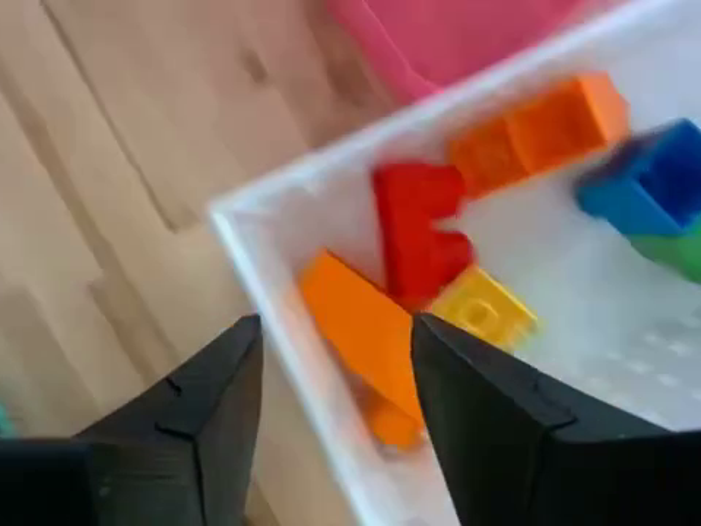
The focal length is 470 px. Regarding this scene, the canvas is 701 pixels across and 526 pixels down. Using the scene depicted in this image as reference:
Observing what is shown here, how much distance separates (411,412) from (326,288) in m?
0.069

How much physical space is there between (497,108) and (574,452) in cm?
18.3

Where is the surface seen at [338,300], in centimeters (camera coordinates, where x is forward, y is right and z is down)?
(22.6, -0.6, 1.8)

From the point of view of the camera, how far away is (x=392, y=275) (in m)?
0.231

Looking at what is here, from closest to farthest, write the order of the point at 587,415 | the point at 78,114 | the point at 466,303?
the point at 587,415, the point at 466,303, the point at 78,114

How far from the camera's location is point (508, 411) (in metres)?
0.068

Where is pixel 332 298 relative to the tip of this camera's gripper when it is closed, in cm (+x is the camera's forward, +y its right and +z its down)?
(11.7, -0.8, -0.1)

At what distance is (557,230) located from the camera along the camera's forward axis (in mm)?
253

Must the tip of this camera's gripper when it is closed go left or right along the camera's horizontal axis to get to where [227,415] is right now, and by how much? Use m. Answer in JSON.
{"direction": "left", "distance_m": 0.018}

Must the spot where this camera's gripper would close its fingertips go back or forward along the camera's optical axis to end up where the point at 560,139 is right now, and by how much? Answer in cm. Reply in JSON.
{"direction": "forward", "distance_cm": 9.3}

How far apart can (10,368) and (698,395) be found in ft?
1.088

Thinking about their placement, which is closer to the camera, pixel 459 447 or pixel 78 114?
pixel 459 447

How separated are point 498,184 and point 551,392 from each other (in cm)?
16.6

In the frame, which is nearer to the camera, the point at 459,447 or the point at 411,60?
the point at 459,447

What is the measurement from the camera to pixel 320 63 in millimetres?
246

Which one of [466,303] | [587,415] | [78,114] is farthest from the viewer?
[78,114]

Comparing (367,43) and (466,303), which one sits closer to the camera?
(466,303)

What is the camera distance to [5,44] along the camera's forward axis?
0.237 meters

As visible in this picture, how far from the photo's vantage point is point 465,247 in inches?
8.87

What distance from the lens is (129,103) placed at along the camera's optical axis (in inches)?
9.54

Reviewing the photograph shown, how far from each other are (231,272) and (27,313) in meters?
0.119

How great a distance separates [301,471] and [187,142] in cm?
18.9

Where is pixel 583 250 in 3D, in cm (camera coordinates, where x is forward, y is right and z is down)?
(25.4, 11.8, -0.6)

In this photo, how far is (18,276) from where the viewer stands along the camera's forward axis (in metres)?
0.246

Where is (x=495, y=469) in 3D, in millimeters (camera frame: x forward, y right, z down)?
(73, 21, 31)

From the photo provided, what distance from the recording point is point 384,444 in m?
0.258

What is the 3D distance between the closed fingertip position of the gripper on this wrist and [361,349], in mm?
112
